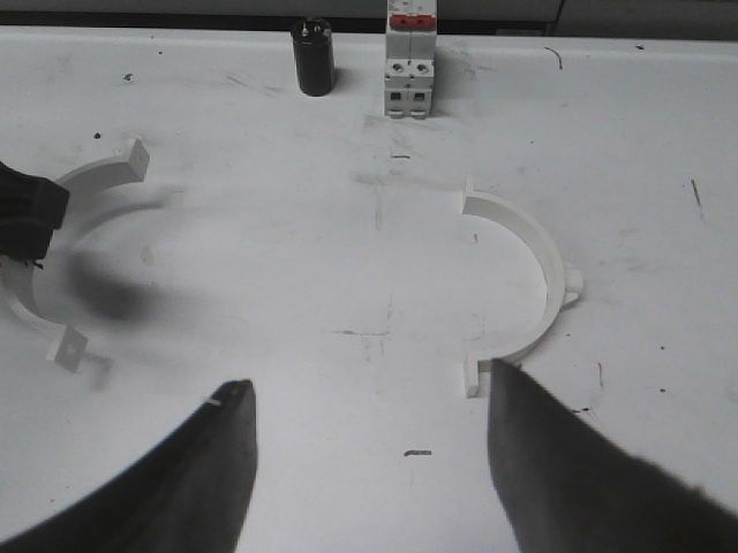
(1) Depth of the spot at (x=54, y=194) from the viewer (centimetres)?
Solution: 29.2 centimetres
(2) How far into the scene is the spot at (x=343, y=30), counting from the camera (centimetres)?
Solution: 50.6 centimetres
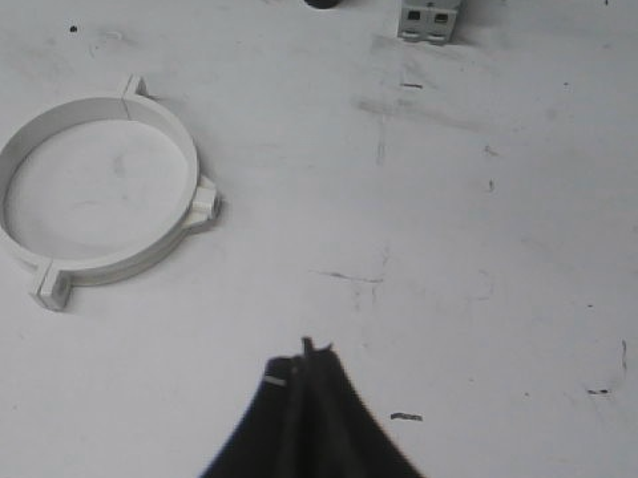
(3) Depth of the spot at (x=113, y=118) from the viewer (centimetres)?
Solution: 41.2 centimetres
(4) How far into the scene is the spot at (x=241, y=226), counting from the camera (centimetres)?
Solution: 37.9 centimetres
